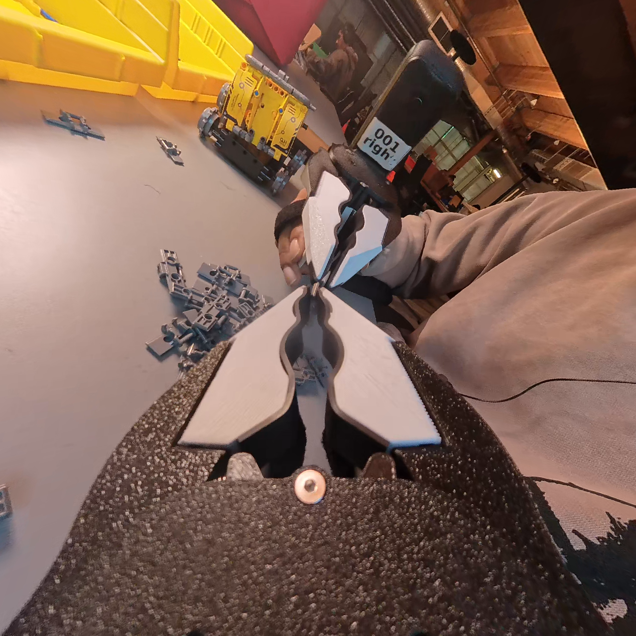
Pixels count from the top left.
Operator: What is the depth separation between the spot at x=131, y=346 and the spot at x=347, y=214, the farther of the two?
(A) 0.033 meters (B) 0.073 meters (C) 0.158 meters (D) 0.015 meters
Robot: (B) 0.073 meters
Operator: What's the distance from my viewpoint to the spot at x=95, y=295?
(A) 0.159 meters (B) 0.260 meters
Robot: (A) 0.159 meters
Operator: Tell me the distance between the spot at x=520, y=406 and the spot at x=95, y=295.
(A) 3.102 meters (B) 0.319 meters (C) 1.453 meters (D) 0.680 meters
Robot: (B) 0.319 meters
Operator: I want to know how far the spot at x=613, y=580 is from the camera.
(A) 0.149 meters (B) 0.092 meters
Robot: (A) 0.149 meters
